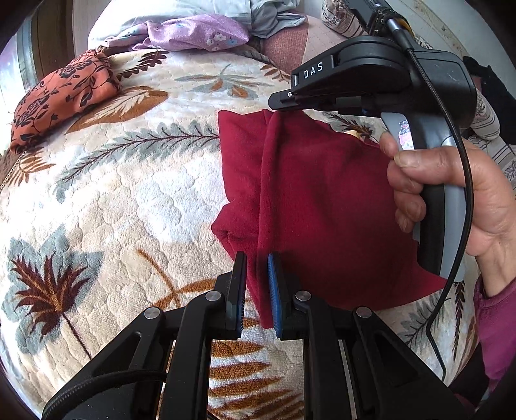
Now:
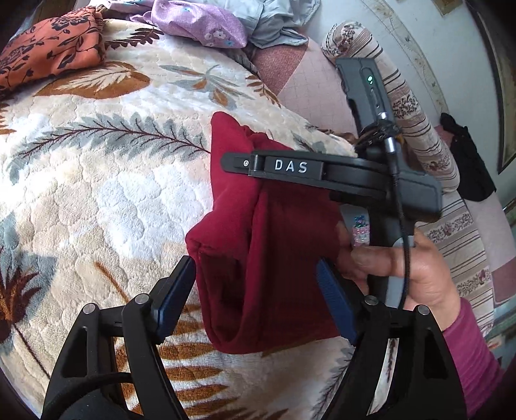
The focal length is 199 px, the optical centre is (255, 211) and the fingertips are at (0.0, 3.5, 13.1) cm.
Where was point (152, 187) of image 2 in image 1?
[185, 179]
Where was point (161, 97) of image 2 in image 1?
[181, 105]
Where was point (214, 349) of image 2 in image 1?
[255, 324]
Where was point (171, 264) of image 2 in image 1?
[209, 243]
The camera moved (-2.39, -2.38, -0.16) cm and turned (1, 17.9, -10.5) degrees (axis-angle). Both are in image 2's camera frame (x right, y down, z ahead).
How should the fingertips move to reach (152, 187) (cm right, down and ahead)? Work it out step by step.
Match in image 1: (185, 179)
Lens distortion: too large to triangulate
Estimated depth ~ 15.7 cm
Right of the camera ~ -9.0 cm
Down from the camera ~ -2.1 cm
From the fingertips = (right, down, depth) - fingertips = (-9.0, -2.1, 15.7) - (0.0, 3.5, 13.1) = (-9.0, -5.6, 2.6) cm
Between the fingers? no
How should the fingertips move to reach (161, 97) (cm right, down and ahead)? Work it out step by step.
Match in image 1: (181, 105)
Lens distortion: too large to triangulate
Estimated depth ~ 20.7 cm
Right of the camera ~ -12.1 cm
Down from the camera ~ -14.8 cm
From the fingertips = (right, down, depth) - fingertips = (-12.1, -14.8, 20.7) - (0.0, 3.5, 13.1) = (-12.1, -18.3, 7.6) cm
Between the fingers? no
